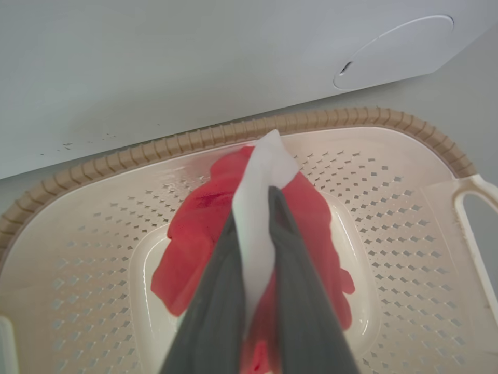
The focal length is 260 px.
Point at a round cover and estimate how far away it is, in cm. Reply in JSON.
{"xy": [391, 52], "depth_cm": 25.2}
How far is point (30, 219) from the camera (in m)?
0.146
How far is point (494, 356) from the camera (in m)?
0.166
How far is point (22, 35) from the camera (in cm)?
13.2
